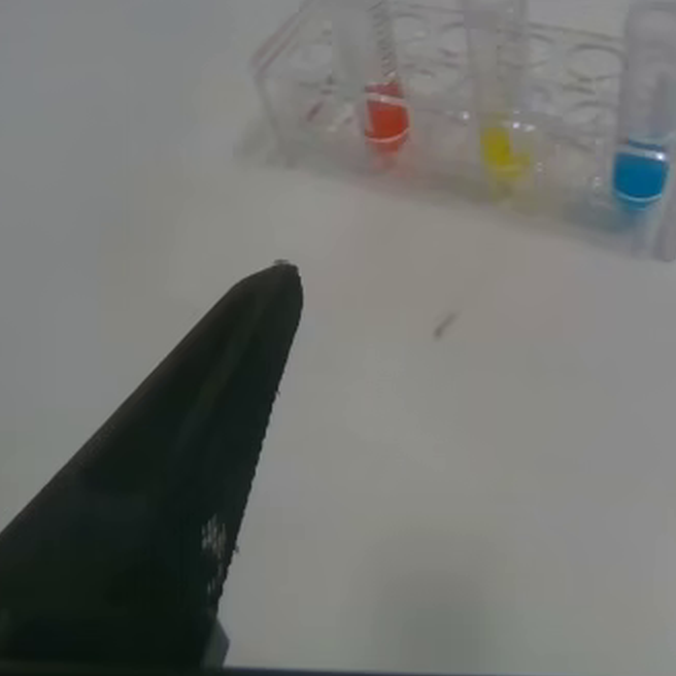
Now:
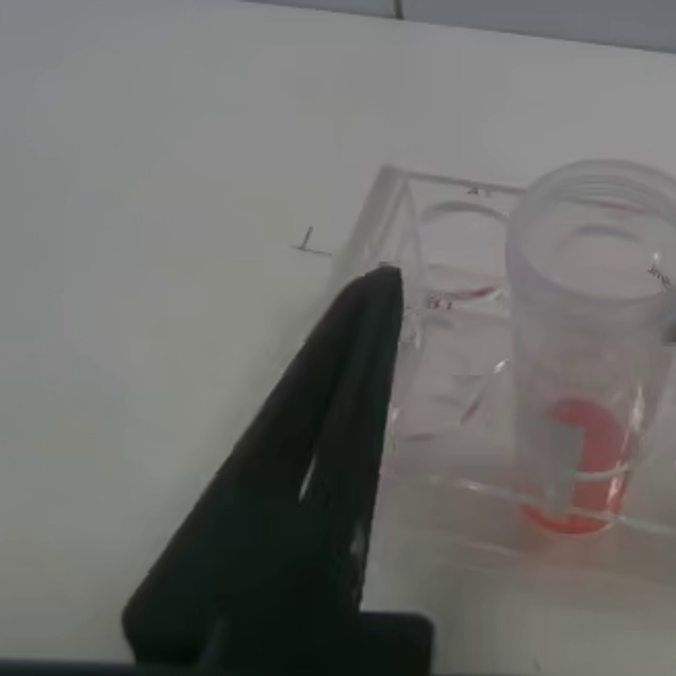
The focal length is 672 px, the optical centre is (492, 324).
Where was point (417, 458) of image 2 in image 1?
[332, 142]
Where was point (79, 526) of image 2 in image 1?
[175, 164]
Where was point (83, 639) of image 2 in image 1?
[173, 201]
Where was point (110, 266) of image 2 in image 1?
[199, 65]
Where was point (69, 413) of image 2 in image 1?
[173, 123]
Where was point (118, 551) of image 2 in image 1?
[191, 173]
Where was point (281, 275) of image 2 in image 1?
[285, 72]
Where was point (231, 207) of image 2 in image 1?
[265, 41]
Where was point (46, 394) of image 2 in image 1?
[163, 116]
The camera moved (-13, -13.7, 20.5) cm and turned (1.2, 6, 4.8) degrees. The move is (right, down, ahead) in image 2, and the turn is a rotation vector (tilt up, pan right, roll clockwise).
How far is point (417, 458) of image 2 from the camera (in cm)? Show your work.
Same point in image 1: (332, 142)
Lens distortion: small
With the camera's turn undone = (332, 142) rotated by (-1.2, -6, -4.8) degrees = (242, 169)
Shift in y = 169 − 458 = -289 px
Pixels from centre = 169 − 324 = -155 px
Depth = (focal length × move down − pixels from centre × move ahead) / shift = (672 × (-13.7) − (-155) × 20.5) / (-289) = (-9206.4 − (-3177.5)) / (-289) = -6028.9 / (-289) = 20.9 cm
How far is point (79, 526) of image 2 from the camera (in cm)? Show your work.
Same point in image 1: (175, 164)
Lens distortion: small
With the camera's turn undone = (175, 164) rotated by (-1.2, -6, -4.8) degrees = (73, 201)
Shift in y = 201 − 526 = -325 px
Pixels from centre = 201 − 324 = -123 px
Depth = (focal length × move down − pixels from centre × move ahead) / shift = (672 × (-13.7) − (-123) × 20.5) / (-325) = (-9206.4 − (-2521.5)) / (-325) = -6684.9 / (-325) = 20.6 cm
